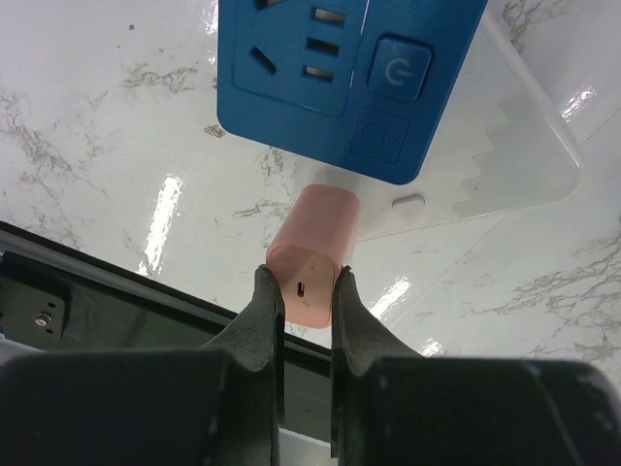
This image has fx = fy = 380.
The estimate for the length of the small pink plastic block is 5.7 cm.
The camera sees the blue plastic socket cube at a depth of 9.0 cm.
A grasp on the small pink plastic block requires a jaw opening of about 2.7 cm.
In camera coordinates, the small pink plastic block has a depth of 13.3 cm.
